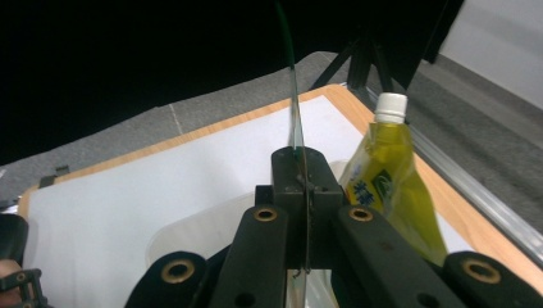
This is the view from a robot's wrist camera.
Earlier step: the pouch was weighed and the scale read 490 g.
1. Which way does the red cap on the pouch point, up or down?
Up, but the cap is white.
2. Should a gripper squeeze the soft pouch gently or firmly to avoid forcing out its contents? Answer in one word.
Gently
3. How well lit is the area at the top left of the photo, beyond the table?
Very dark, almost black
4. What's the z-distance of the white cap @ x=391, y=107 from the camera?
Approx. 19.5 cm
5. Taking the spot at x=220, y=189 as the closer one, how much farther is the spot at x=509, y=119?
Approx. 94.5 cm
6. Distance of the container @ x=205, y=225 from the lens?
Approx. 28.5 cm
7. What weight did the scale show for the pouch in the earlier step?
The scale showed 490 g.
